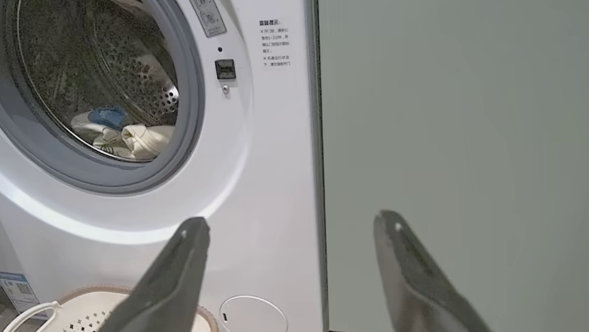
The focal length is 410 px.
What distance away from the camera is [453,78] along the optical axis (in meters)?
0.420

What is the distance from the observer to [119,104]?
645mm

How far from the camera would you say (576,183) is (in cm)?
45.3

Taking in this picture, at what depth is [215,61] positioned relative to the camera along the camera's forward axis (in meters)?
0.468

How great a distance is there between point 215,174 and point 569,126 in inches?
16.47

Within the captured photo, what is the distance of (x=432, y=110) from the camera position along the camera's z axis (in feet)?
1.439

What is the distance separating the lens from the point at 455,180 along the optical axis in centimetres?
47.3

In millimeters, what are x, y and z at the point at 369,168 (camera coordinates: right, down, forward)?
(89, 3, 482)

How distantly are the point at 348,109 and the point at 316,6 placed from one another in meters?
0.113

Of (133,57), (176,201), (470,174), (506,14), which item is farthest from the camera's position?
(133,57)

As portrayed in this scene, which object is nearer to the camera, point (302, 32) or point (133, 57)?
point (302, 32)

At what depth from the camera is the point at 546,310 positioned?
544mm

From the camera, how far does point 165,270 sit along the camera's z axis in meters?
0.083

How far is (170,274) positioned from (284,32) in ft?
1.236

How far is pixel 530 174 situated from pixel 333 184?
22.4 centimetres

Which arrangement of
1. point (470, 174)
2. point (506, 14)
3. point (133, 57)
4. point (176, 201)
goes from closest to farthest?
1. point (506, 14)
2. point (470, 174)
3. point (176, 201)
4. point (133, 57)

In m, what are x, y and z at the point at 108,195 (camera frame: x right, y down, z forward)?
(-0.279, 0.044, 0.602)

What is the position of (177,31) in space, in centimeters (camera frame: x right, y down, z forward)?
(-13.2, -15.2, 45.7)

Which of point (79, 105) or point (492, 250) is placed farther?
point (79, 105)

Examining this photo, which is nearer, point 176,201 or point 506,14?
point 506,14

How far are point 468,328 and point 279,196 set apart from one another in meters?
0.455

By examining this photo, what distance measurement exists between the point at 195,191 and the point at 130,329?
507 millimetres

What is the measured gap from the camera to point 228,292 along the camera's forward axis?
62.5 centimetres
